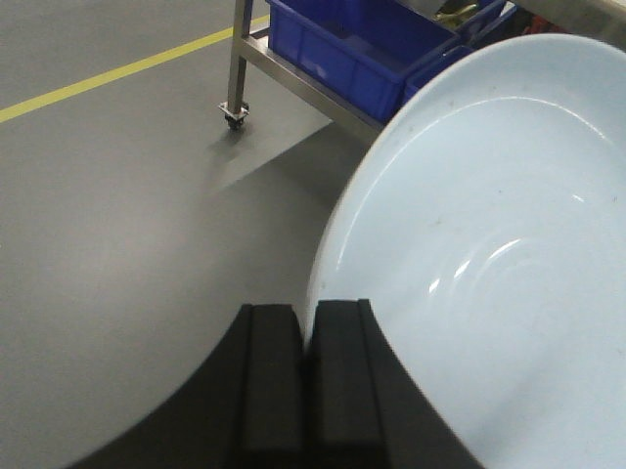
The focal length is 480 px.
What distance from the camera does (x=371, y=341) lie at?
100mm

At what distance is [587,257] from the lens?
0.182m

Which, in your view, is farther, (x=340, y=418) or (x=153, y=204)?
(x=153, y=204)

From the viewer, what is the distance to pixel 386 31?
1.604 metres

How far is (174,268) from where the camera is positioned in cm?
130.4

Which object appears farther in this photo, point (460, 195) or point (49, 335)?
point (49, 335)

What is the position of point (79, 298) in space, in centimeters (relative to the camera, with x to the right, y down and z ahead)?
(-55.2, 21.0, 119.3)

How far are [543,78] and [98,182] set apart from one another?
1.454 m

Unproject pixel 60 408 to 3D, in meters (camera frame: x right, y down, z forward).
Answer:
(-0.514, 0.412, 1.024)

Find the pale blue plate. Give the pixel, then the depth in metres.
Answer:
(489, 254), 0.170 metres

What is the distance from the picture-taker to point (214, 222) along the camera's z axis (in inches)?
56.45

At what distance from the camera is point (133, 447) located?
0.068 metres

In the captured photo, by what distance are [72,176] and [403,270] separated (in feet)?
4.842

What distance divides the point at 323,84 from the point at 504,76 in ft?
4.354

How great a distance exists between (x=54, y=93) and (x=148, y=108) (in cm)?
32.6

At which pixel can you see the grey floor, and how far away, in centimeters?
(118, 195), 142.4 centimeters

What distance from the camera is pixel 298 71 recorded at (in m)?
1.466

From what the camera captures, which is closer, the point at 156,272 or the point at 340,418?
the point at 340,418

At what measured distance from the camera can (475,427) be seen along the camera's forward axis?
6.28 inches
